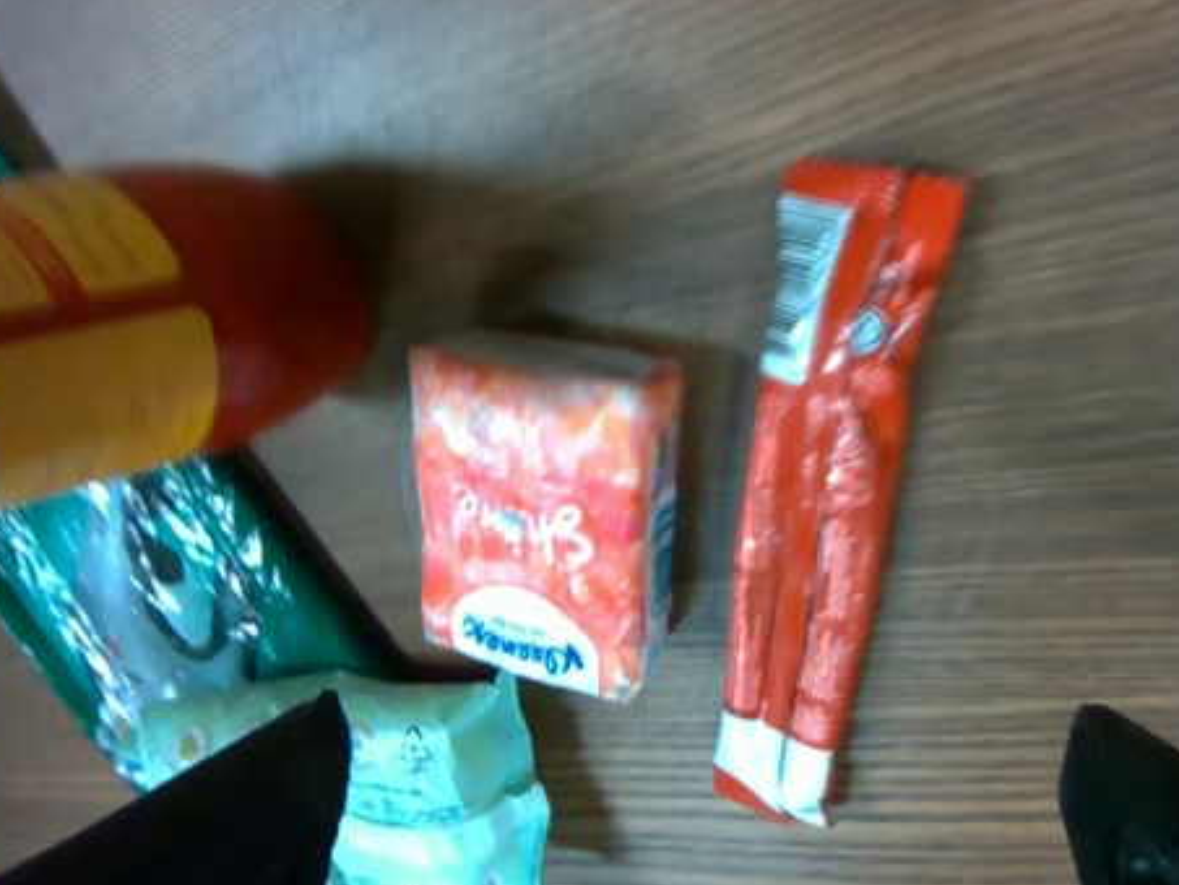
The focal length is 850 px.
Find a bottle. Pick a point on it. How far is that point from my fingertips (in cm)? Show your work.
Where the fingertips would meet: pixel (702, 745), depth ≈ 9.5 cm
Bottle: pixel (126, 308), depth ≈ 14.6 cm
Forward = object depth - fingertip depth = 14.6 - 9.5 = 5.1 cm
Right of the fingertips ≈ -10.1 cm
Down from the fingertips ≈ -5.7 cm
Straight-line distance = √(forward² + right² + down²) = √(5.1² + (-10.1)² + (-5.7)²) = 12.7 cm
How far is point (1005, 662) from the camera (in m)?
0.175
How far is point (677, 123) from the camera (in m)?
0.165
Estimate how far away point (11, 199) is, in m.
0.143
